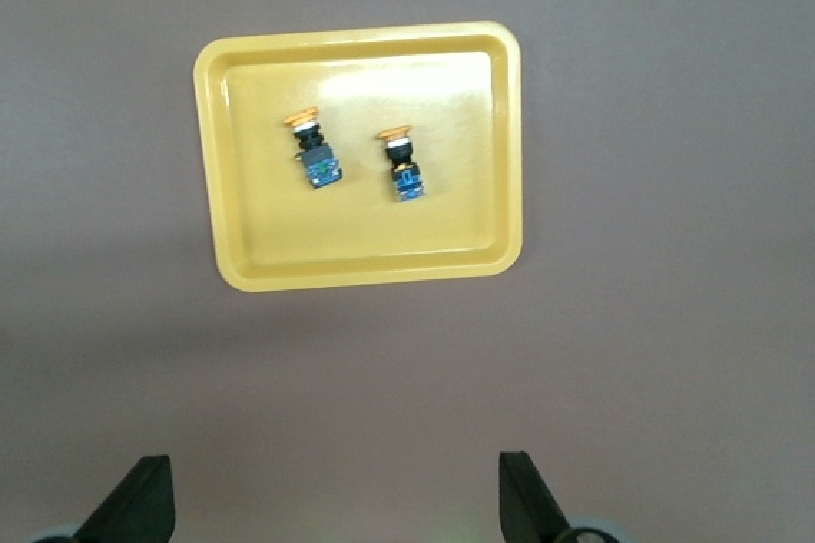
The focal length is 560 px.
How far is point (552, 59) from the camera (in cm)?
58.7
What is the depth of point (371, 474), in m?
0.690
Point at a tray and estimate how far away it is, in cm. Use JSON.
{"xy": [447, 80], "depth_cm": 59.2}
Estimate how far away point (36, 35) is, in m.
0.572
